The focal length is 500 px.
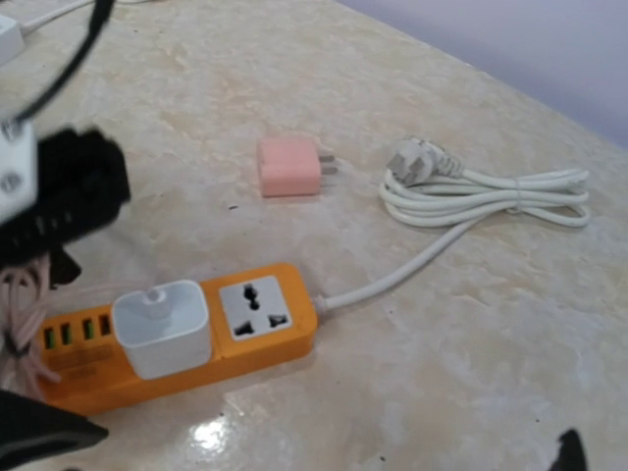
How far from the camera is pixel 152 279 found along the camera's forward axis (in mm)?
310

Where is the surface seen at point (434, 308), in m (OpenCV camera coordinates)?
(0.082, 0.047, 0.320)

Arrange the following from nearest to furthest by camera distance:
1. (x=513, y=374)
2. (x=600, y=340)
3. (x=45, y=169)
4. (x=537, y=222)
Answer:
(x=45, y=169) < (x=513, y=374) < (x=600, y=340) < (x=537, y=222)

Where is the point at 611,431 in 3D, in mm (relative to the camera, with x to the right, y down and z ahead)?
(192, 124, 277)

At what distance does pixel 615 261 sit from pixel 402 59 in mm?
282

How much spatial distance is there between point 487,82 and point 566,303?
256mm

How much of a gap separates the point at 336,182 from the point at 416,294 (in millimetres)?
108

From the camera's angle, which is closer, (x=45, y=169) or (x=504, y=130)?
(x=45, y=169)

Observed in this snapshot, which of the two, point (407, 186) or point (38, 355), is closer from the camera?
point (38, 355)

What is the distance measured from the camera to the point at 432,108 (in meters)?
0.447

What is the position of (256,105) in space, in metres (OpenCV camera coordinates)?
(-0.045, -0.112, 0.423)

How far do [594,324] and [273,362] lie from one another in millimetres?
227

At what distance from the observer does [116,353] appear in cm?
24.6

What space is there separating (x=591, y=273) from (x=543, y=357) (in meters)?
0.093

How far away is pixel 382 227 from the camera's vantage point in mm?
356

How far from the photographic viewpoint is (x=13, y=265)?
0.153 meters

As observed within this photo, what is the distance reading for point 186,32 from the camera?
1.585 feet

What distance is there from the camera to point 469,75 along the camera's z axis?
490 mm

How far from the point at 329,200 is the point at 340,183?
0.80 inches

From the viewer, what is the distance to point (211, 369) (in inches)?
10.15

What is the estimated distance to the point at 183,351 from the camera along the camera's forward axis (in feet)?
0.748

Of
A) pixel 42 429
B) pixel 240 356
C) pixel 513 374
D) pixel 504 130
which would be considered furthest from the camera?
pixel 504 130

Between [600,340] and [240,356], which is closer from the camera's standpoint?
[240,356]
